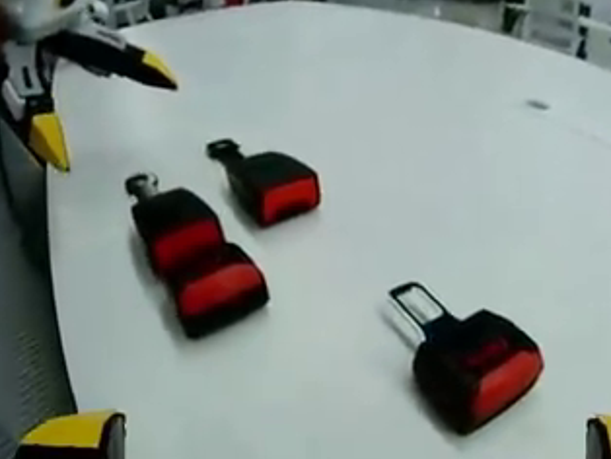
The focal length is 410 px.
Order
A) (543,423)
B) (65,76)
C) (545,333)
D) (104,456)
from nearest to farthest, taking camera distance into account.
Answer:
(104,456)
(543,423)
(545,333)
(65,76)

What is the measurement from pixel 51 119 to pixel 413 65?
0.626m

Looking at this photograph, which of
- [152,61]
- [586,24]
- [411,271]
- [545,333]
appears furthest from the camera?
[586,24]

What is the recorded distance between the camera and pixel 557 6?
8.259 feet

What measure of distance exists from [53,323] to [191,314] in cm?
12.0

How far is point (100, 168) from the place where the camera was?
39.9 cm

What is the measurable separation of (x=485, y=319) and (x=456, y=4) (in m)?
5.456

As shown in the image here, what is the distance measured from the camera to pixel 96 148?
0.442 meters

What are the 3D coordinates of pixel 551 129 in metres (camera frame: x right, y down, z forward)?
(0.322, -0.132, 0.462)

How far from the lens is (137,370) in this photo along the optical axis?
0.202m

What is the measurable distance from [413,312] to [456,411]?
0.070 m

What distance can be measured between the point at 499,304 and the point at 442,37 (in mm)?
968

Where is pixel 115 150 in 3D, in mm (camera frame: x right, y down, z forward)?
(-220, -89, 434)

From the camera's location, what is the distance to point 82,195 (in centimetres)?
35.5

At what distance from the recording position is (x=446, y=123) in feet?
1.526

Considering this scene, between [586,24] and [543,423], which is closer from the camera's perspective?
[543,423]

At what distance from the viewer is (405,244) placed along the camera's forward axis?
0.283m

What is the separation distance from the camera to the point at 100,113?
1.812 ft

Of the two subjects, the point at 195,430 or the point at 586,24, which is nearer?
the point at 195,430

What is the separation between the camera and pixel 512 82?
2.104 ft

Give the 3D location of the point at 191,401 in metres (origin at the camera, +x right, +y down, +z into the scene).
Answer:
(-0.058, 0.085, 0.188)

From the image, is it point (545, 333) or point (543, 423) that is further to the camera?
point (545, 333)

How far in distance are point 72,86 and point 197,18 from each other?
34.73 inches
